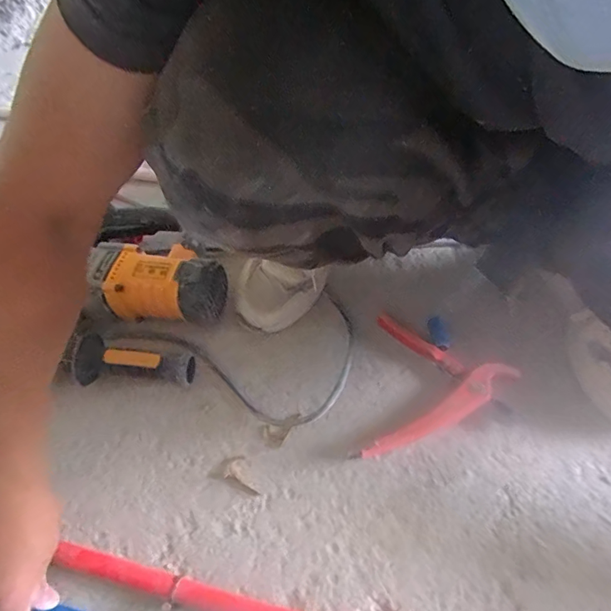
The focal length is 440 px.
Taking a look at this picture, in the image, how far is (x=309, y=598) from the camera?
41.1 centimetres

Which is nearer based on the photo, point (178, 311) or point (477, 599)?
point (477, 599)

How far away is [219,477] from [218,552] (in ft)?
0.242

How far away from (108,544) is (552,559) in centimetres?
43.7

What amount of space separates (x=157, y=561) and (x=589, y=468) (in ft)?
1.509

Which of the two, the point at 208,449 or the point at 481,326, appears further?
the point at 481,326

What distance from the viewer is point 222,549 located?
1.432 ft

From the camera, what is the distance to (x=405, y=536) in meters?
0.442

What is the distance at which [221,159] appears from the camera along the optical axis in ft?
0.625

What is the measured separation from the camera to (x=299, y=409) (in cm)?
52.2

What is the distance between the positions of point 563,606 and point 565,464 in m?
0.137

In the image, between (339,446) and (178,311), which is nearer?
(339,446)

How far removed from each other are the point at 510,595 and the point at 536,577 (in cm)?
3.2

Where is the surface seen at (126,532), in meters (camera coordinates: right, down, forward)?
(-0.184, 0.233, 0.450)

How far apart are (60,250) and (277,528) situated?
334 mm

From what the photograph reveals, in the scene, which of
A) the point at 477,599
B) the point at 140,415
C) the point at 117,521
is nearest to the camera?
the point at 477,599

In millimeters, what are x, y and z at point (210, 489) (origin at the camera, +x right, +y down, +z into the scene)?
(-102, 198, 474)

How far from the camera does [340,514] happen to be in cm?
45.6

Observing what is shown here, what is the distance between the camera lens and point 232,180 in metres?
0.190

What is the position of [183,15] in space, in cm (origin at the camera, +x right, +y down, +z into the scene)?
(-5.6, -13.5, 20.4)

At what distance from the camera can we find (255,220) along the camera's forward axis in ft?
0.696

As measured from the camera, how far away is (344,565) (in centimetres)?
42.8

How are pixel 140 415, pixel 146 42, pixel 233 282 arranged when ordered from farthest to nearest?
pixel 233 282 → pixel 140 415 → pixel 146 42
